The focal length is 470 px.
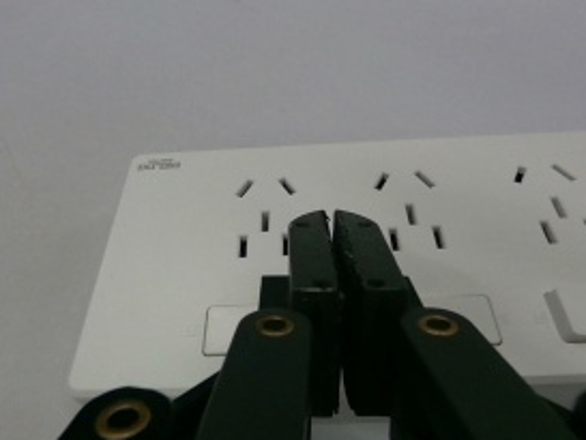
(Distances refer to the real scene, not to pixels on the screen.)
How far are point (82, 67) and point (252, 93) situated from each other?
9.7 cm

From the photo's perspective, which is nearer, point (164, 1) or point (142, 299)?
point (142, 299)

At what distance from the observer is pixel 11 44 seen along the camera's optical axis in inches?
10.47

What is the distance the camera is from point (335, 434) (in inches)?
4.33

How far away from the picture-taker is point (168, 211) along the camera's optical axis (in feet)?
0.478

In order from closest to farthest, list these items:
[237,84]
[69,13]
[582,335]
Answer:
[582,335] < [237,84] < [69,13]

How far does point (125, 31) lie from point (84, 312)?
185mm

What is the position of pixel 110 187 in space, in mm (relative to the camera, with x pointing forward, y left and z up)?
(186, 73, 13)

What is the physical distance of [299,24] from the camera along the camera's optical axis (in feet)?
0.855

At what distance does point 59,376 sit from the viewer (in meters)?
0.137

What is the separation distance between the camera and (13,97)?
231mm

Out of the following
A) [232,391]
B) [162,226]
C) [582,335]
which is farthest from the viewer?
[162,226]

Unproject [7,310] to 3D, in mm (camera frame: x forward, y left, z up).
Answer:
(153, 95, -30)

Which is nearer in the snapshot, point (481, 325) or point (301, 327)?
point (301, 327)

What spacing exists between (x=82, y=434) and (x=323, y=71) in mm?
205

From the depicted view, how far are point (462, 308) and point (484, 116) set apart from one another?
0.114 m

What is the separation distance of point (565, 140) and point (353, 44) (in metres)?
0.126

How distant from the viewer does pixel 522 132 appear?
19.5 cm

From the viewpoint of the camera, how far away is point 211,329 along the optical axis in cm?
11.9

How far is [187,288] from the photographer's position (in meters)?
0.127

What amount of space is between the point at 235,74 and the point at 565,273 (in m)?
0.173

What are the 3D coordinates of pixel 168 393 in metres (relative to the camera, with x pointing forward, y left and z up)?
(0.092, 0.025, -0.034)
